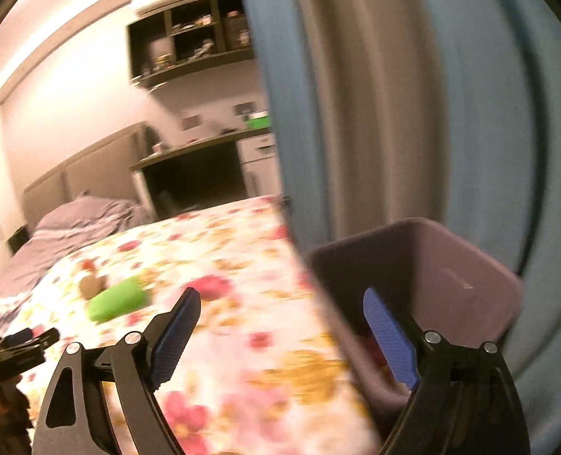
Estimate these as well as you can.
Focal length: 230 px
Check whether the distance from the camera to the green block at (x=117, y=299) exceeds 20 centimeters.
Yes.

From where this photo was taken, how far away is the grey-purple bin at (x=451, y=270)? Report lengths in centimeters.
28.4 centimeters.

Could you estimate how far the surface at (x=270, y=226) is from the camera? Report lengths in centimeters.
48.6 centimeters.

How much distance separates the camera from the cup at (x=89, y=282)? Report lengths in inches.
13.1 inches.

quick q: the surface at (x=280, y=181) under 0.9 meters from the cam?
No.

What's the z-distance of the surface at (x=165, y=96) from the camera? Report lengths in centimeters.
152.8 centimeters.

